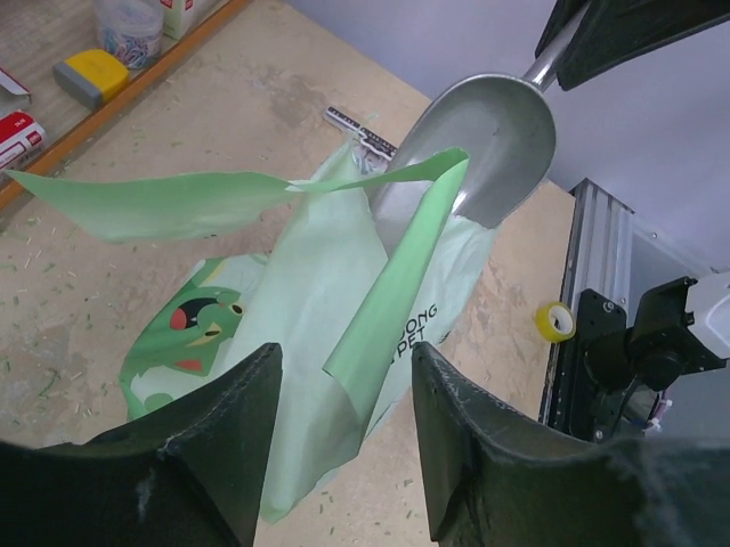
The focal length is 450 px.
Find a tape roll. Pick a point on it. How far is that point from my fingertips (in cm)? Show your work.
Where the fingertips would meet: at (346, 352), depth ≈ 14.8 cm
Tape roll: at (553, 318), depth ≈ 54.1 cm
Forward = object depth − fingertip depth = 54.1 − 14.8 = 39.3 cm
Right of the fingertips ≈ 23.2 cm
Down from the fingertips ≈ 2.6 cm
Total distance = √(forward² + right² + down²) = √(39.3² + 23.2² + 2.6²) = 45.7 cm
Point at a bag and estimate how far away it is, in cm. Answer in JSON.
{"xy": [338, 276], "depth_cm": 19.4}
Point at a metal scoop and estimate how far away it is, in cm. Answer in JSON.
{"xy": [495, 116], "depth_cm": 25.0}
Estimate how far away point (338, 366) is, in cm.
10.3
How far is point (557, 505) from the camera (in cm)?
4.6
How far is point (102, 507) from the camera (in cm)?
5.1
